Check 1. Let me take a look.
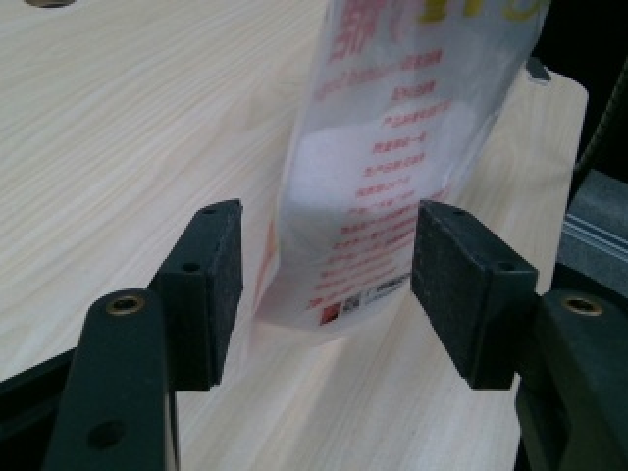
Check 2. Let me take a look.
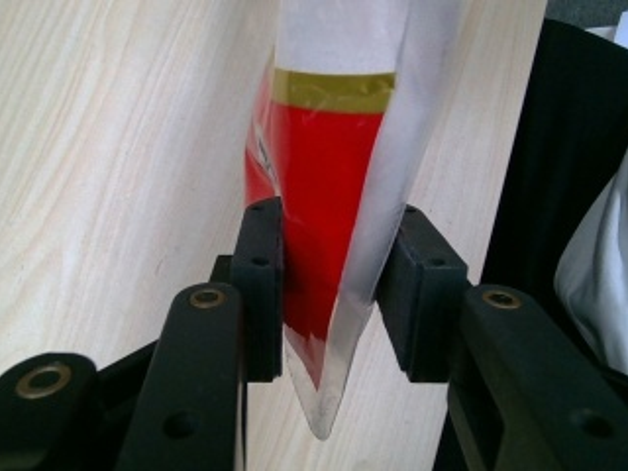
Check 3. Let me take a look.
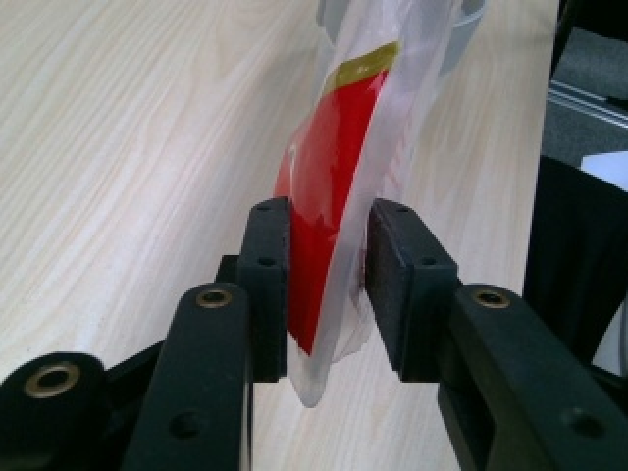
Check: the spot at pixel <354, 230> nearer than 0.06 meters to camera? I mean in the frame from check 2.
no

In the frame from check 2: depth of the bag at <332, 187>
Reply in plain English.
The bag at <332, 187> appears at a camera distance of 0.082 meters.

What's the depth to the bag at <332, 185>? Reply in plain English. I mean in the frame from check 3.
From where the picture was taken, the bag at <332, 185> is about 0.097 meters away.

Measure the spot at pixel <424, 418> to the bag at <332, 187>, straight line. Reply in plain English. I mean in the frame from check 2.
The distance separating the spot at pixel <424, 418> and the bag at <332, 187> is roughly 0.201 meters.

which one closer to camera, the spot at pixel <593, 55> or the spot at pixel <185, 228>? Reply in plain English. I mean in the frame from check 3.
Depth-wise, of the spot at pixel <593, 55> and the spot at pixel <185, 228>, the nearer is the spot at pixel <185, 228>.

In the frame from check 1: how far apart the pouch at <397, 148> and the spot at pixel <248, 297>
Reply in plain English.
From the pouch at <397, 148> to the spot at pixel <248, 297> it is 0.151 meters.

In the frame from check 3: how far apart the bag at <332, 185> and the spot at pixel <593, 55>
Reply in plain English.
Taking depth into account, the bag at <332, 185> and the spot at pixel <593, 55> are 1.626 meters apart.

